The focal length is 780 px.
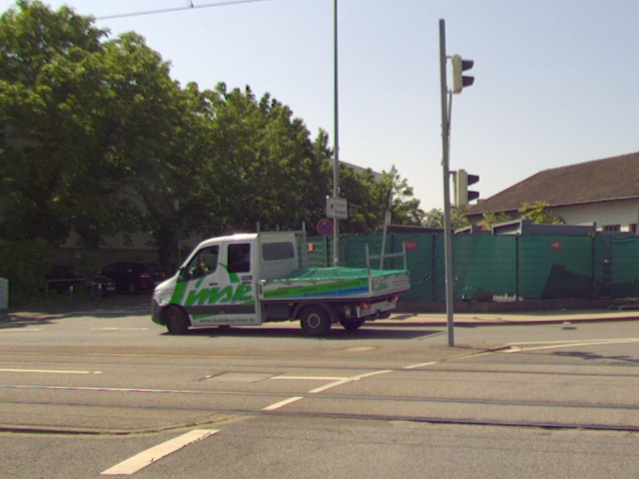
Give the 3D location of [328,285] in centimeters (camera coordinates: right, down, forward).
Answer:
(24, 95, 1679)

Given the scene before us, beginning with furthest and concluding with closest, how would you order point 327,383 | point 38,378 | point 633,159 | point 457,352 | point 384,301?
1. point 633,159
2. point 384,301
3. point 457,352
4. point 38,378
5. point 327,383

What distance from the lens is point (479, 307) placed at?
20.9 m

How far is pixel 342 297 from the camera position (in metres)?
16.6

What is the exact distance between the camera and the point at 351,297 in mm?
16502

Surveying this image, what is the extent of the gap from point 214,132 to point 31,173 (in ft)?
26.0

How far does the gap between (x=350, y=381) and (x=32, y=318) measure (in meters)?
20.3

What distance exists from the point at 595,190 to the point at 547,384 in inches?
1297

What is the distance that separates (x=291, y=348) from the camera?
50.0 ft

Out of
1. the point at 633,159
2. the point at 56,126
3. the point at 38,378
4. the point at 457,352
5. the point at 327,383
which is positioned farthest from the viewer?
the point at 633,159

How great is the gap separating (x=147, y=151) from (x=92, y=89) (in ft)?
9.52

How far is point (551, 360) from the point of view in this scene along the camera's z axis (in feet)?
37.5

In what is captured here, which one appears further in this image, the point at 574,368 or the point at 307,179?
the point at 307,179

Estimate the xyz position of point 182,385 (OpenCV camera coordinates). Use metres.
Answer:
(-1.67, 1.79, 10.17)

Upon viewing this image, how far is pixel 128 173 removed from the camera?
117ft

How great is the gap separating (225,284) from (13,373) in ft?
21.3

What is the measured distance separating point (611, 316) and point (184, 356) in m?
11.7

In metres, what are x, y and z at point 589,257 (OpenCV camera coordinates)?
(7.80, 0.51, 21.77)

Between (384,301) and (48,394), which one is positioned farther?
(384,301)

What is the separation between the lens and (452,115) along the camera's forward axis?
12.9m

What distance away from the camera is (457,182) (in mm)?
12906

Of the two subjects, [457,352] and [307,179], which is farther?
[307,179]

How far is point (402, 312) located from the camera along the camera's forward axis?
17700mm
